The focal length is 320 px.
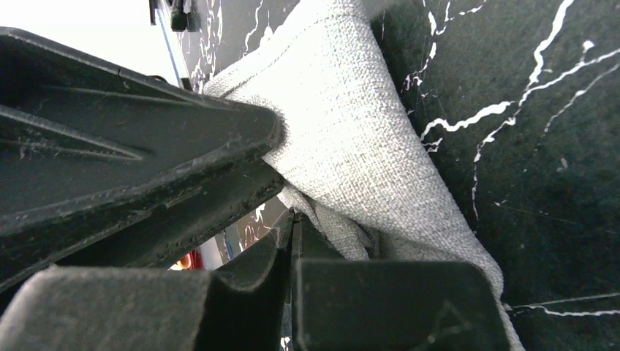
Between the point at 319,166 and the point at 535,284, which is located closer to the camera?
the point at 535,284

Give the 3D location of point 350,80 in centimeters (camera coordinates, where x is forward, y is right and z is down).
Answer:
(9.0, 1.1, -2.8)

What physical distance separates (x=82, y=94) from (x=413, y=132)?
97 millimetres

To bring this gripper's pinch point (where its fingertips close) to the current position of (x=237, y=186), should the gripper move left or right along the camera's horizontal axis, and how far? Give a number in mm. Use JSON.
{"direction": "left", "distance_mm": 17}

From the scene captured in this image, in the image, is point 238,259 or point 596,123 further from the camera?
point 238,259

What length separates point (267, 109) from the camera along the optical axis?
9.3 cm

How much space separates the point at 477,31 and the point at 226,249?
353mm

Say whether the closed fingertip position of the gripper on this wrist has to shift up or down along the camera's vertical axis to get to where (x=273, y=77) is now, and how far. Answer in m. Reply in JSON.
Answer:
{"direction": "up", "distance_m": 0.050}

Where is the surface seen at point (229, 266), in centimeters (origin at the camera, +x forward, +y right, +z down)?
(8.1, -2.1, 2.2)

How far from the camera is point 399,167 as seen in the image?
8.6cm

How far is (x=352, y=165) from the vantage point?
91 millimetres

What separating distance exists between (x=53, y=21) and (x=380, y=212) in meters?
0.592

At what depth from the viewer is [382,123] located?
0.288ft

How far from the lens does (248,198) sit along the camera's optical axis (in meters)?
0.108

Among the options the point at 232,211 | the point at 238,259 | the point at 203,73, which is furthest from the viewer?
the point at 203,73

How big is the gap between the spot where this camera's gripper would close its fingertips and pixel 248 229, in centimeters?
14.0

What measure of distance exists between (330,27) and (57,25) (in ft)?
1.852

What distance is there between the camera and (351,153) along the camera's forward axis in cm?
9.0

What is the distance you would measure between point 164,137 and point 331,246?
5.7 cm

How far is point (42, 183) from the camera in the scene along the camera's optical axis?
0.246ft

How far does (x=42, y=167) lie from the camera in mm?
77

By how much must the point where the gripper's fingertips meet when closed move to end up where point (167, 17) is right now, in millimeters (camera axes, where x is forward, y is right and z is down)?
(286, -191, -241)

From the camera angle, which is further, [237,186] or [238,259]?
[237,186]

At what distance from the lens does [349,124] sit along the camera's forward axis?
3.55 inches

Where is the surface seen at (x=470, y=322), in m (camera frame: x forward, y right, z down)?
(0.030, 0.015, 0.014)

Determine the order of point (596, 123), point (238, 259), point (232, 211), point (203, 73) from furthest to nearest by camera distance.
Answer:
point (203, 73)
point (232, 211)
point (238, 259)
point (596, 123)

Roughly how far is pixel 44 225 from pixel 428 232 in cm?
8.9
